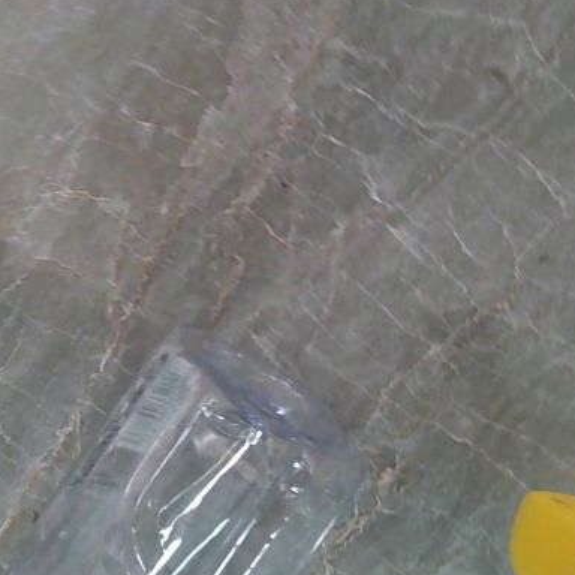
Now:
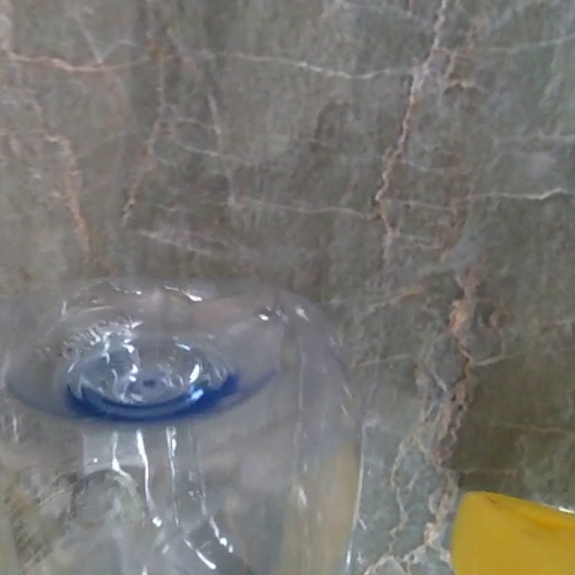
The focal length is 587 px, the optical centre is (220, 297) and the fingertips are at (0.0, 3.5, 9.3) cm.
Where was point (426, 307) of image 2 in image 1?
[372, 462]
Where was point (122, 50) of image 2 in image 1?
[303, 243]
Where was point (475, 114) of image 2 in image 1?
[449, 382]
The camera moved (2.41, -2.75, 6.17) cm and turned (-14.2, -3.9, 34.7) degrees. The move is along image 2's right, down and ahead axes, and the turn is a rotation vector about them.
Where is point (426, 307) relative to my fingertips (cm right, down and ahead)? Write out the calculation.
Match in image 1: (372, 462)
Lens distortion: small
Without the rotation = (372, 462) rotated by (14.2, 3.9, -34.7) degrees = (435, 196)
Parallax in y = 196 − 307 = -111 px
Pixels from centre = 196 − 297 = -101 px
Depth = (focal length × move down − pixels from centre × move ahead) / parallax = (587 × (-2.75) − (-101) × 6.17) / (-111) = (-1614.25 − (-623.17)) / (-111) = -991.08 / (-111) = 8.9 cm
Right of the camera = (x − centre x) × depth / focal length = (426 − 220) × 8.9 / 587 = 3.1 cm
Down from the camera = (y − centre y) × depth / focal length = (307 − 297) × 8.9 / 587 = 0.2 cm
Offset = (right, down, depth) − fingertips = (3.1, 0.2, 8.9) − (0.0, 3.5, 9.3) = (3.1, -3.3, -0.4) cm
Between the fingers? no
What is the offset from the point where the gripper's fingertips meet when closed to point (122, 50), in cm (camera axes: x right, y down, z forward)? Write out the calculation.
Match in image 1: (303, 243)
Lens distortion: small
Without the rotation = (303, 243) rotated by (14.2, 3.9, -34.7) degrees = (254, 43)
Parallax in x = 254 − 122 = 132 px
Pixels from centre = 254 − 220 = 34 px
Depth = (focal length × move right − pixels from centre × move ahead) / parallax = (587 × 2.41 − 34 × 6.17) / 132 = (1414.67 − 209.78) / 132 = 1204.89 / 132 = 9.1 cm
Right of the camera = (x − centre x) × depth / focal length = (122 − 220) × 9.1 / 587 = -1.5 cm
Down from the camera = (y − centre y) × depth / focal length = (50 − 297) × 9.1 / 587 = -3.8 cm
Offset = (right, down, depth) − fingertips = (-1.5, -3.8, 9.1) − (0.0, 3.5, 9.3) = (-1.5, -7.3, -0.2) cm
Between the fingers? no
